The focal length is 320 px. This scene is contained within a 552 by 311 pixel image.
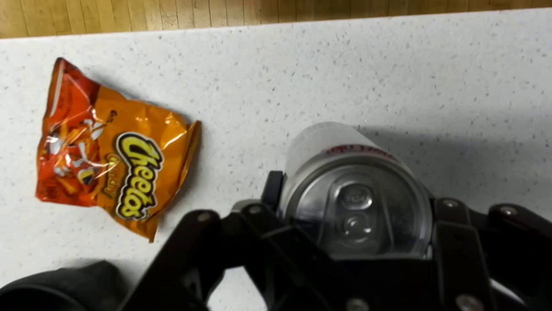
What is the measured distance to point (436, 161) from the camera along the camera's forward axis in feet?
0.814

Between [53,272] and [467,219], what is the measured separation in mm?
312

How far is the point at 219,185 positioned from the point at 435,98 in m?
0.184

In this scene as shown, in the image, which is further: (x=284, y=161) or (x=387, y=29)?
(x=284, y=161)

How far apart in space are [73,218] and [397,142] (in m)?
0.297

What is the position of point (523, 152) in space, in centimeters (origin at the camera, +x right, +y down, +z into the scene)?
(18.5, -0.3, 23.9)

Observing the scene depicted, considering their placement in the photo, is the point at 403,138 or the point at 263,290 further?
the point at 403,138

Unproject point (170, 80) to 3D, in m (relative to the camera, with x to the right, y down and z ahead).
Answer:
(-0.086, -0.060, 0.253)

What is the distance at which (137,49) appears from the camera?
0.817 feet

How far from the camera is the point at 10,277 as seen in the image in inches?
12.68

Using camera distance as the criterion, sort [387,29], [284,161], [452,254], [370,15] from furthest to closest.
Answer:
1. [370,15]
2. [284,161]
3. [387,29]
4. [452,254]

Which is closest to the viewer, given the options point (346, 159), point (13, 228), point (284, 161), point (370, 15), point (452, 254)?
point (452, 254)

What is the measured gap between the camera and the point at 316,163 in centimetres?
12.4

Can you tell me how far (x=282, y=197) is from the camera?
0.422 ft

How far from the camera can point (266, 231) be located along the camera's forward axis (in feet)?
0.345

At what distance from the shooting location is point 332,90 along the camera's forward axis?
0.242m

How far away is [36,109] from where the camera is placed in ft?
0.892

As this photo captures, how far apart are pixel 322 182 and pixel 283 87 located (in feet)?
0.457

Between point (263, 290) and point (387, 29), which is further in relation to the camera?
point (387, 29)

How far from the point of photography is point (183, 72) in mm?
250

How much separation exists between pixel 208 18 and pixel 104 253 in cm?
98.0

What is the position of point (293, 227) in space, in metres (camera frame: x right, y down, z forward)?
(0.005, 0.023, 0.104)
